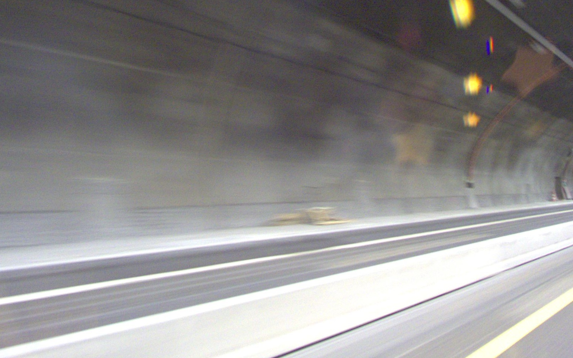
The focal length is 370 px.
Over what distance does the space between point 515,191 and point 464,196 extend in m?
7.71

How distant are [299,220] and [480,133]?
14.1 m

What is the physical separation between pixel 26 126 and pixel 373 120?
1149 centimetres

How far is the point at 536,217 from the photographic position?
1624cm

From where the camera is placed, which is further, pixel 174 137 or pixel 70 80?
pixel 174 137

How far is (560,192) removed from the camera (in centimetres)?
3405

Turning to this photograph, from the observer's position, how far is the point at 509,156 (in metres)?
24.9

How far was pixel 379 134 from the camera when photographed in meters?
15.6

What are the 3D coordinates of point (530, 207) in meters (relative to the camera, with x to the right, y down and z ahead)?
(14.87, 1.70, 22.44)

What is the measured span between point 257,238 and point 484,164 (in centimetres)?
1844

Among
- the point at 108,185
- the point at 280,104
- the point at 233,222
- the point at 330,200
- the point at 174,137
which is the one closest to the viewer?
the point at 108,185

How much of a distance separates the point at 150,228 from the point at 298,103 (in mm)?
5950

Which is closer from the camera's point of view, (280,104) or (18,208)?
(18,208)

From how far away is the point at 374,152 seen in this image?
1577cm

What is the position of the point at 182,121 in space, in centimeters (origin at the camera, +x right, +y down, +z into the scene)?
(-284, -151, 1020)

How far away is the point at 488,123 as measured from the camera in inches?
818

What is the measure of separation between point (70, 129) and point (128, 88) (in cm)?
159

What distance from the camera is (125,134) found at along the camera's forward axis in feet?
30.8

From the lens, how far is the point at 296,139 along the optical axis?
1292cm

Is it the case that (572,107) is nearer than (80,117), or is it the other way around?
(80,117)

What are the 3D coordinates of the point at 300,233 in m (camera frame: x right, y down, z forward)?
(0.43, 1.55, 10.96)

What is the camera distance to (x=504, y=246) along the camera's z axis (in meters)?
6.31

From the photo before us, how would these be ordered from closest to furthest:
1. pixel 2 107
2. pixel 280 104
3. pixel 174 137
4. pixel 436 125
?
pixel 2 107
pixel 174 137
pixel 280 104
pixel 436 125
